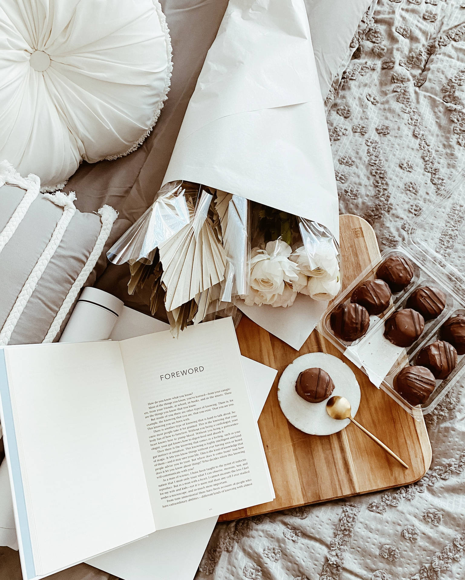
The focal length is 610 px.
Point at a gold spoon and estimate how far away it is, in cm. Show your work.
Location: (345, 413)
Edge pixels: (328, 399), (408, 467)
Apparent size = √((408 − 328)² + (467 − 399)²) = 105 px
Physical size ≈ 12.6 cm
Depth = focal length × physical size / apparent size = 610 × 12.6 / 105 = 73.2 cm
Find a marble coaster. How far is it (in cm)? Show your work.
Location: (317, 410)
Edge pixels: (297, 428), (338, 358)
Apparent size = √((338 − 297)² + (428 − 358)²) = 81 px
Physical size ≈ 9.9 cm
Depth = focal length × physical size / apparent size = 610 × 9.9 / 81 = 74.6 cm
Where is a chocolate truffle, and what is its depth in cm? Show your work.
Location: (438, 358)
Edge pixels: (418, 353), (456, 363)
Apparent size = √((456 − 418)² + (363 − 353)²) = 39 px
Physical size ≈ 4.8 cm
Depth = focal length × physical size / apparent size = 610 × 4.8 / 39 = 75.1 cm
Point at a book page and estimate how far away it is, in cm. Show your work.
Location: (195, 423)
Edge pixels: (179, 336), (212, 513)
Apparent size = √((212 − 179)² + (513 − 336)²) = 180 px
Physical size ≈ 21.6 cm
Depth = focal length × physical size / apparent size = 610 × 21.6 / 180 = 73.2 cm
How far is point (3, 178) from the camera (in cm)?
67.2
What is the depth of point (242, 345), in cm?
77.0
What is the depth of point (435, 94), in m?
0.868
